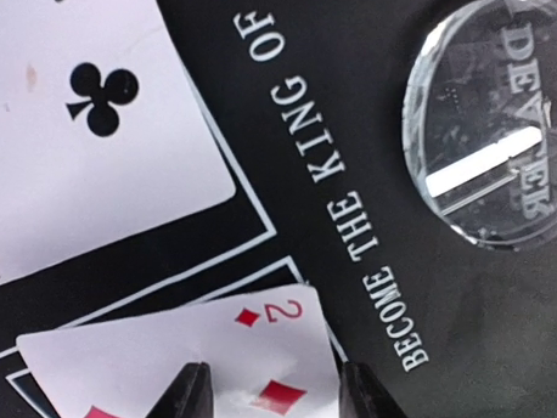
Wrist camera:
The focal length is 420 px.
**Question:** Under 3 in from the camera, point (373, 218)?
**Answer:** no

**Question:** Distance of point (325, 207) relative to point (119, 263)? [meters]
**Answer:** approx 0.048 m

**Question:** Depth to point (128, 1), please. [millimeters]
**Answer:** The camera is 69 mm from point (128, 1).

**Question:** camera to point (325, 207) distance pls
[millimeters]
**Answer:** It's roughly 89 mm from the lens.

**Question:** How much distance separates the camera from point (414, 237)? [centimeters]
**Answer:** The camera is 9.4 cm from point (414, 237).

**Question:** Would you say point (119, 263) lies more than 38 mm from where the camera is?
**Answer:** yes

